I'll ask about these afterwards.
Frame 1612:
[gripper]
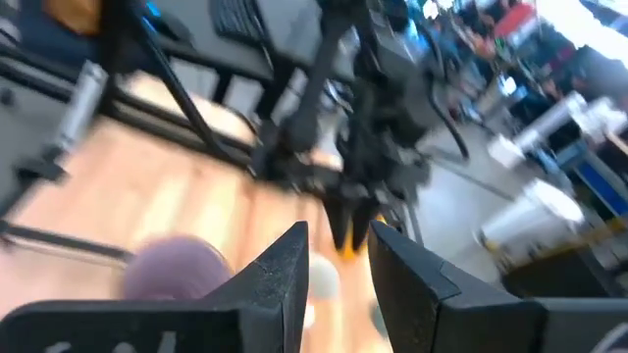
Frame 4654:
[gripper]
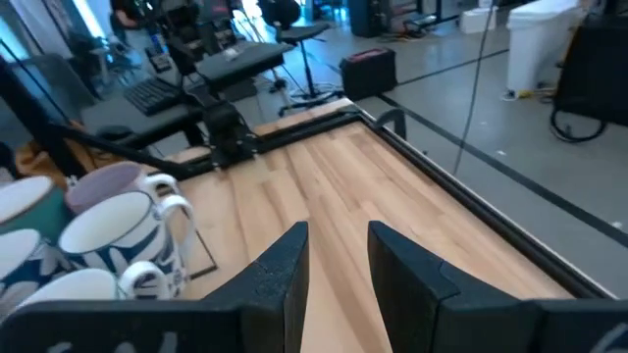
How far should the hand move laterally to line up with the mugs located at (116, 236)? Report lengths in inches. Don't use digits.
left seven inches

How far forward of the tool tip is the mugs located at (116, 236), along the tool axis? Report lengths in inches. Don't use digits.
six inches

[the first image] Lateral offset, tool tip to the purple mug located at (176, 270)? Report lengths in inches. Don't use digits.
left five inches

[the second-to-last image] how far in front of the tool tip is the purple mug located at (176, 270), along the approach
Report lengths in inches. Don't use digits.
five inches

